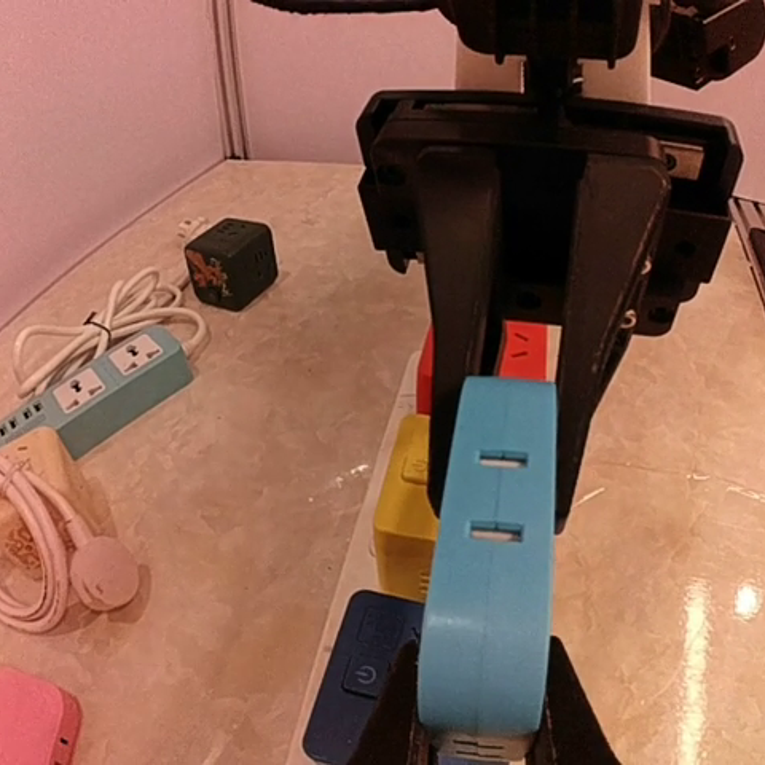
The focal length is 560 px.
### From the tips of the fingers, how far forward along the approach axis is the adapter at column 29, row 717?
Roughly 2.6 centimetres

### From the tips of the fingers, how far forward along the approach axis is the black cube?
Roughly 35.0 centimetres

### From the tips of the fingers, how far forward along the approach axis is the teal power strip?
Roughly 21.5 centimetres

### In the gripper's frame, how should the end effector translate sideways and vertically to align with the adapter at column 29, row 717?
20.7 centimetres left and 13.1 centimetres down

